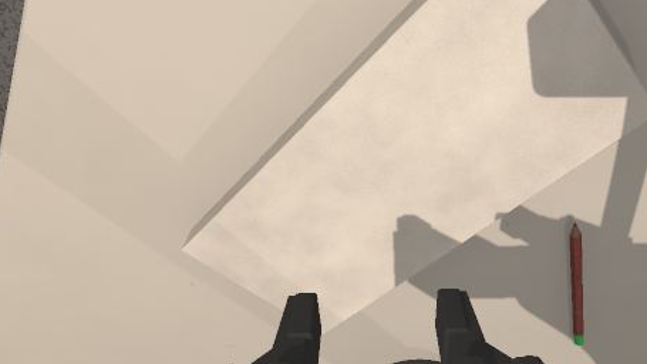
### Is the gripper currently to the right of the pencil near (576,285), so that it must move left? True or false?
false

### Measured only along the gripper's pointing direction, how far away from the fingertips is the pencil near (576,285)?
about 11.6 centimetres

